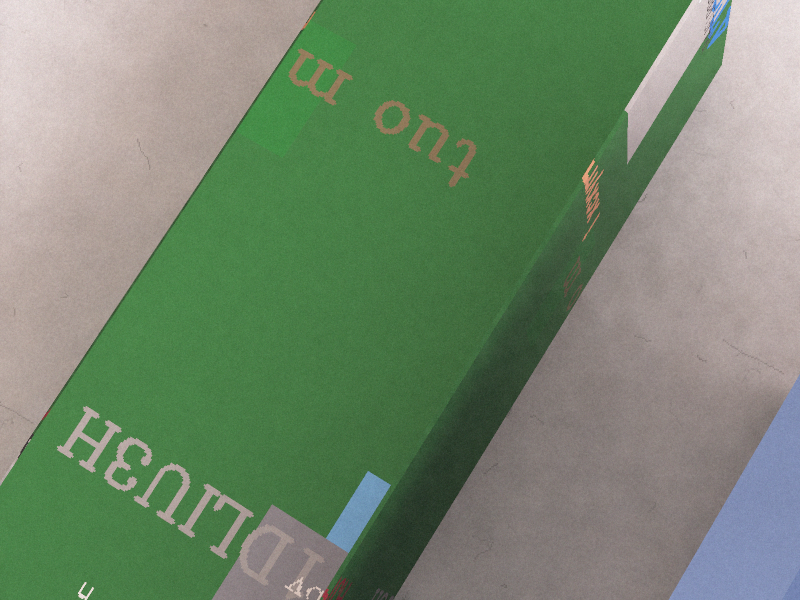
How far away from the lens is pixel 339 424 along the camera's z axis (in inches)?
11.36

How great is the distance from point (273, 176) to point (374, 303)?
0.109 ft

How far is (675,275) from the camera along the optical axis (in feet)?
1.175

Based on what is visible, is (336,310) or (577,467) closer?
(336,310)

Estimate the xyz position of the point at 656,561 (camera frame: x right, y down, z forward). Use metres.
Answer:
(0.057, 0.058, 0.342)

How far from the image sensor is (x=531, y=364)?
0.349 metres

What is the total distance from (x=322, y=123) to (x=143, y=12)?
110 millimetres

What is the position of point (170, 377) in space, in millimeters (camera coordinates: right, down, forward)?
(-44, 15, 295)

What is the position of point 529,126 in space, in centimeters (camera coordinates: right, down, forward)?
(2.5, -3.4, 29.8)

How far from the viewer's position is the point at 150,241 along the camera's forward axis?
0.378 metres

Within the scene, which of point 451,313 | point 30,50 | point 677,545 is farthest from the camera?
point 30,50

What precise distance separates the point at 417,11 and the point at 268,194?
0.047 meters

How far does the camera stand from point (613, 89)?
0.978 feet

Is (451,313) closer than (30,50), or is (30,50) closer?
(451,313)

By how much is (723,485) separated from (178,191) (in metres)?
0.148

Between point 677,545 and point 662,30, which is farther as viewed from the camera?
point 677,545

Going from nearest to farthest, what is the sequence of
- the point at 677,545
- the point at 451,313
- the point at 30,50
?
the point at 451,313, the point at 677,545, the point at 30,50

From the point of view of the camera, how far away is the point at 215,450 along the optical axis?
29.1 centimetres

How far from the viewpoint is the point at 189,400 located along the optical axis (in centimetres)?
29.4

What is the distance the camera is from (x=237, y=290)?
0.298 metres

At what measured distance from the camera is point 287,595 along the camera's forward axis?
282 millimetres

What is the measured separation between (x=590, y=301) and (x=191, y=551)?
0.393 ft
